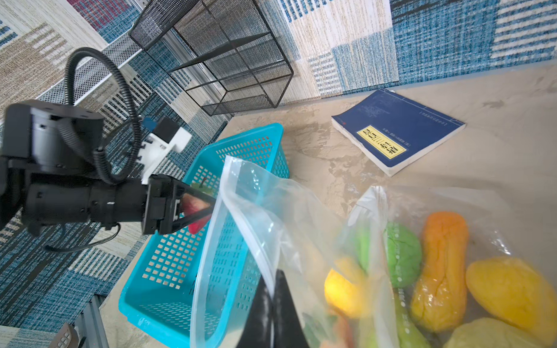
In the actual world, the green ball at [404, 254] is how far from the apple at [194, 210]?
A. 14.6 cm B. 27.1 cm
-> B.
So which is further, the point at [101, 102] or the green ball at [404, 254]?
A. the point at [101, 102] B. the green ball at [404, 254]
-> A.
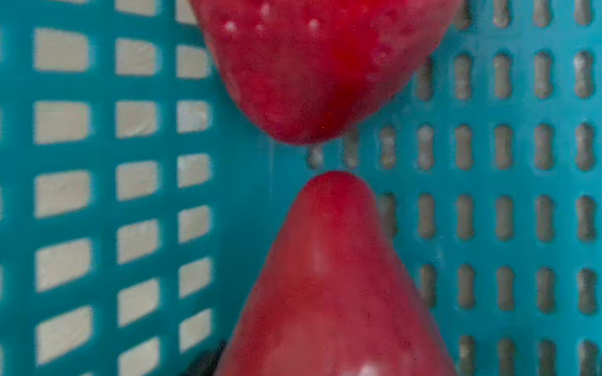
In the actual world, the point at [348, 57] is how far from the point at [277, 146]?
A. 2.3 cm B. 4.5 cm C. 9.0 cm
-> B.
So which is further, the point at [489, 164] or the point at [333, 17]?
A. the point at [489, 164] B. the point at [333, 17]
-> A.
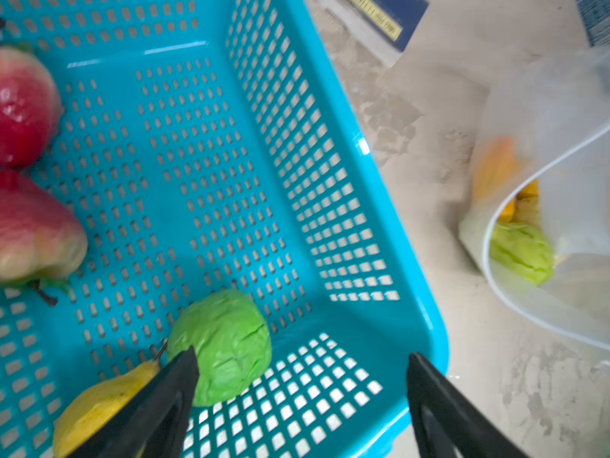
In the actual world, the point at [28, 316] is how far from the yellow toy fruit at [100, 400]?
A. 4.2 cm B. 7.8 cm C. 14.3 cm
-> B.
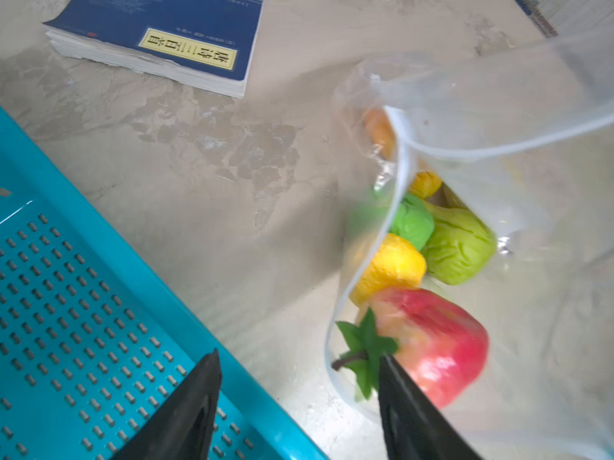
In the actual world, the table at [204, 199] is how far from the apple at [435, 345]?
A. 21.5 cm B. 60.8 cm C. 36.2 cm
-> A.
